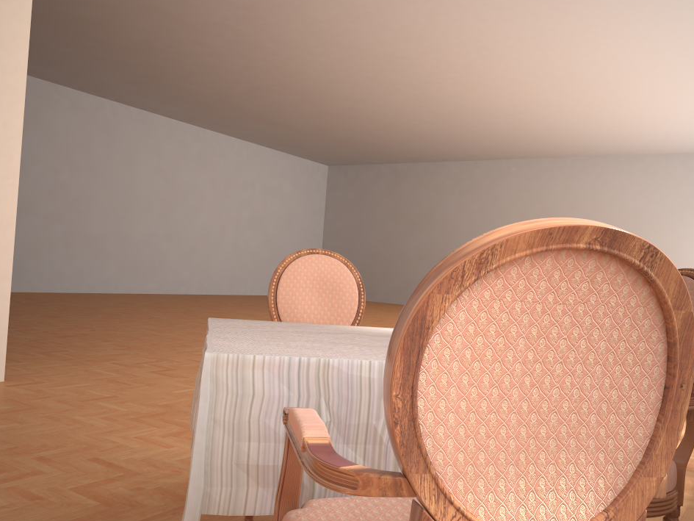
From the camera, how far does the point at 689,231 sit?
14.5 meters

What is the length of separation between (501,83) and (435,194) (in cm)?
756

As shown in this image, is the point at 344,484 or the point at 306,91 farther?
the point at 306,91

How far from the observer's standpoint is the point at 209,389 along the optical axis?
4.00 feet

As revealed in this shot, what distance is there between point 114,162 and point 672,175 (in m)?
12.2

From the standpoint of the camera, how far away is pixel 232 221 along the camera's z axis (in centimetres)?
1662

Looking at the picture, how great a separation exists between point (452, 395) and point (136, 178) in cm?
1426

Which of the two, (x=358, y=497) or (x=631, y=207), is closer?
(x=358, y=497)

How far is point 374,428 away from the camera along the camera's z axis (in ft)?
4.22

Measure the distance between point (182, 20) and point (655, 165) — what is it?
11.2 m

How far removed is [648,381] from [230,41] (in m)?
9.37

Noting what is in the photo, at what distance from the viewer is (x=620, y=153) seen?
15.2 m

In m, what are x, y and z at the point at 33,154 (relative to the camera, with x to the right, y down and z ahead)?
(-5.86, -1.98, 12.10)

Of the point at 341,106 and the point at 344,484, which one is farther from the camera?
the point at 341,106

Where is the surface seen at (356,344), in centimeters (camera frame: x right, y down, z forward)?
(2, 20, 156)

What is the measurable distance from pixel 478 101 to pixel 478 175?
5819 mm

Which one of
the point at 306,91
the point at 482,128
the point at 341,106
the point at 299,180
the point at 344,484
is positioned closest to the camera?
the point at 344,484

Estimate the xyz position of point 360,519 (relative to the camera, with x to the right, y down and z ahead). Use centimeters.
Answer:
(2, 44, 110)

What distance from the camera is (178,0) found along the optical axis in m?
7.99

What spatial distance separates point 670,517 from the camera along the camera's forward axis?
1704 mm

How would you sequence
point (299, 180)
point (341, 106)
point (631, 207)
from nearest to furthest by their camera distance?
point (341, 106), point (631, 207), point (299, 180)

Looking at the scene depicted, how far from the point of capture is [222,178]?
640 inches

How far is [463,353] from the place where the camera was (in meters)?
0.76
